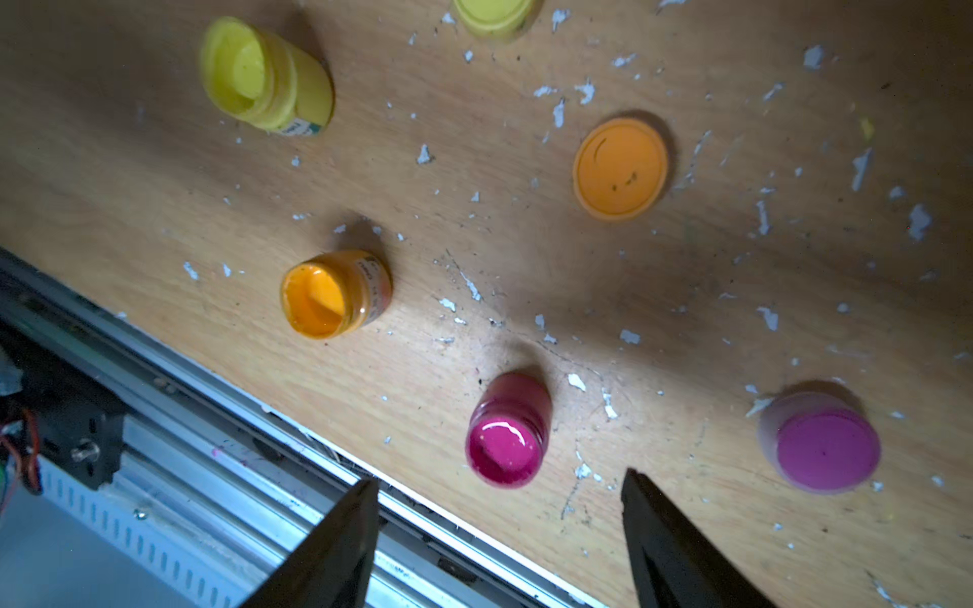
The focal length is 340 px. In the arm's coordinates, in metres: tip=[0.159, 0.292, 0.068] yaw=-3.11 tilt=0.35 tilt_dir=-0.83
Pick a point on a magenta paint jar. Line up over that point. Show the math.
Magenta paint jar: pixel (508, 433)
Going straight down, the gripper lands at: (515, 426)
Error right in the picture ≈ -0.003 m
Error up in the picture ≈ -0.004 m
Picture right, in the arm's axes = (cos(yaw), sin(yaw)) = (cos(-3.11), sin(-3.11)) = (-1.000, -0.032)
Picture up, in the arm's axes = (-sin(yaw), cos(yaw)) = (0.032, -1.000)
Move = error right × picture right + error up × picture up = -0.003 × (-1.000, -0.032) + (-0.004) × (0.032, -1.000) = (0.003, 0.004) m
Goal = tip + move = (0.159, 0.292) + (0.003, 0.004) = (0.162, 0.296) m
Distance to move = √(0.003² + 0.004²) = 0.005 m
Lined up already (within 0.02 m)? 0.005 < 0.02, so yes
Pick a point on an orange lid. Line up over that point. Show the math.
Orange lid: pixel (623, 155)
Going straight down, the gripper lands at: (515, 426)
Error right in the picture ≈ 0.033 m
Error up in the picture ≈ 0.091 m
Picture right, in the arm's axes = (cos(yaw), sin(yaw)) = (cos(-3.11), sin(-3.11)) = (-1.000, -0.032)
Picture up, in the arm's axes = (-sin(yaw), cos(yaw)) = (0.032, -1.000)
Move = error right × picture right + error up × picture up = 0.033 × (-1.000, -0.032) + 0.091 × (0.032, -1.000) = (-0.030, -0.092) m
Goal = tip + move = (0.159, 0.292) + (-0.030, -0.092) = (0.129, 0.200) m
Distance to move = √((-0.030)² + (-0.092)²) = 0.097 m
Lined up already (within 0.02 m)? 0.097 ≥ 0.02, so no
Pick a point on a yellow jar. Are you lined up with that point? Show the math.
Yellow jar: pixel (336, 290)
Going straight down, the gripper lands at: (515, 426)
Error right in the picture ≈ -0.074 m
Error up in the picture ≈ 0.045 m
Picture right, in the arm's axes = (cos(yaw), sin(yaw)) = (cos(-3.11), sin(-3.11)) = (-1.000, -0.032)
Picture up, in the arm's axes = (-sin(yaw), cos(yaw)) = (0.032, -1.000)
Move = error right × picture right + error up × picture up = -0.074 × (-1.000, -0.032) + 0.045 × (0.032, -1.000) = (0.075, -0.043) m
Goal = tip + move = (0.159, 0.292) + (0.075, -0.043) = (0.234, 0.249) m
Distance to move = √(0.075² + (-0.043)²) = 0.086 m
Lined up (within 0.02 m)? 0.086 ≥ 0.02, so no
